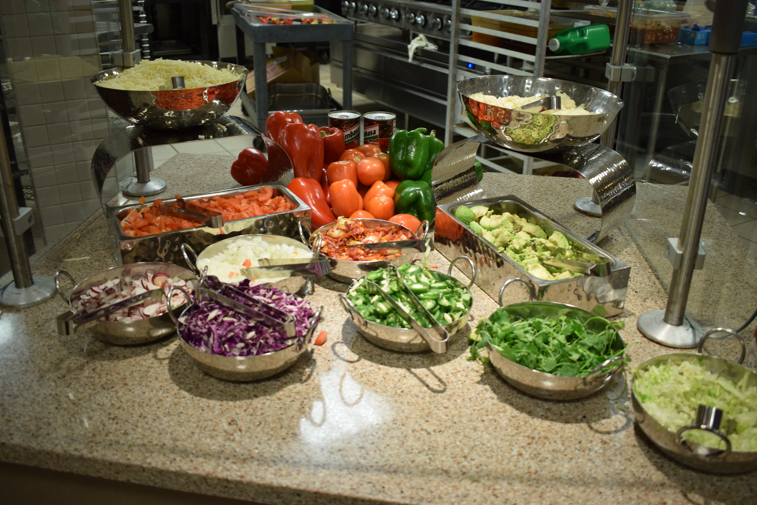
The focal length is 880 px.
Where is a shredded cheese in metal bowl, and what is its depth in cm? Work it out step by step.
Position in the image: (165, 72)
Endpoints: (95, 83), (238, 75)
Size in pixels = sqrt((238 - 95)^2 + (83 - 75)^2) = 143 px
Physical size ≈ 31.3 cm
Distance = focal length * physical size / size in pixels = 880 * 31.3 / 143 = 192.6 cm
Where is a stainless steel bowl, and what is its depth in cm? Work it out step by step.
Position in the image: (537, 123)
Endpoints: (463, 105), (613, 119)
Size in pixels = sqrt((613 - 463)^2 + (119 - 105)^2) = 151 px
Physical size ≈ 30.7 cm
Distance = focal length * physical size / size in pixels = 880 * 30.7 / 151 = 178.9 cm
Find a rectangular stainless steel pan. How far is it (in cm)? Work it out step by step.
Position in the image: (203, 234)
Endpoints: (113, 245), (309, 209)
Size in pixels = sqrt((309 - 113)^2 + (245 - 209)^2) = 199 px
Physical size ≈ 41.0 cm
Distance = focal length * physical size / size in pixels = 880 * 41.0 / 199 = 181.3 cm
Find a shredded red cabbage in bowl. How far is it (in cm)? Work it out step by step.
Position in the image: (239, 329)
Endpoints: (179, 330), (313, 315)
Size in pixels = sqrt((313 - 179)^2 + (330 - 315)^2) = 135 px
Physical size ≈ 23.3 cm
Distance = focal length * physical size / size in pixels = 880 * 23.3 / 135 = 151.9 cm
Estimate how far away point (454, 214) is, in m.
1.89
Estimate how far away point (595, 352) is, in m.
1.48
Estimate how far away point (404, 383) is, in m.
1.53
